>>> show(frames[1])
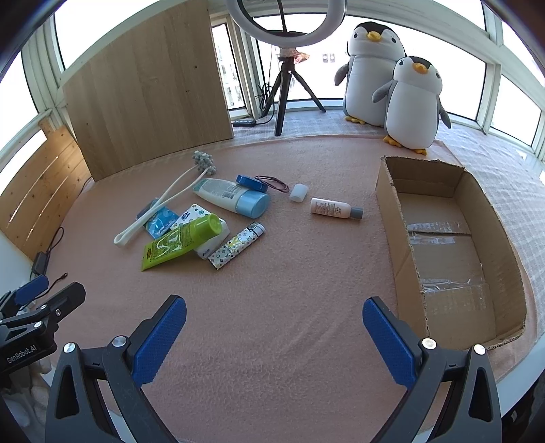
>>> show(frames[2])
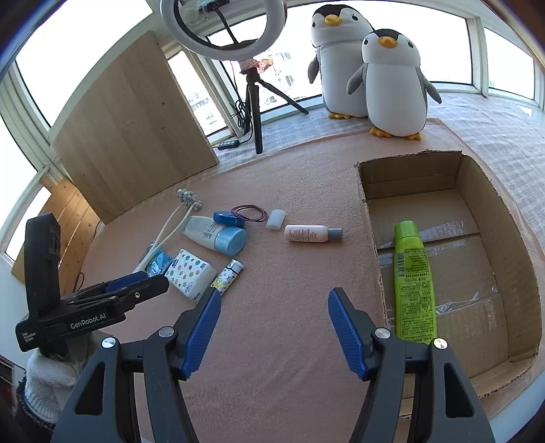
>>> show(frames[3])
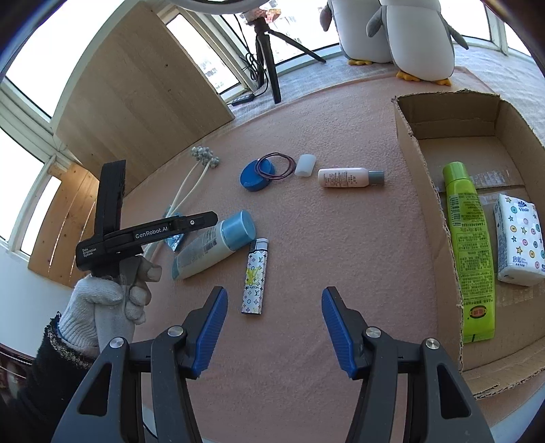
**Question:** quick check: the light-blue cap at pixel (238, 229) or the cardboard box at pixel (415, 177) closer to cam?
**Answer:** cardboard box

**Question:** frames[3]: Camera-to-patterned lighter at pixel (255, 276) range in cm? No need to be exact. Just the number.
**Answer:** 22

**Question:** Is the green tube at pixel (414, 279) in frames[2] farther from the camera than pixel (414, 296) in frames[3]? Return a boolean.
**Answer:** True

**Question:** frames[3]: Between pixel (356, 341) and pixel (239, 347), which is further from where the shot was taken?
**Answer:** pixel (239, 347)

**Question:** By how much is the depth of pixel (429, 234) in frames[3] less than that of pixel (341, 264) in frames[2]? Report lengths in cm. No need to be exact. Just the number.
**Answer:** 9

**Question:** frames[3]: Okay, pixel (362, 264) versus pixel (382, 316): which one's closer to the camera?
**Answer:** pixel (382, 316)

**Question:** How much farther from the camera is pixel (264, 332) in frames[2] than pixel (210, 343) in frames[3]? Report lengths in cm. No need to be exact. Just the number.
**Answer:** 14

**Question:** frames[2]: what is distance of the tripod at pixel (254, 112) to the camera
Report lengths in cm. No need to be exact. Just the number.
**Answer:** 40

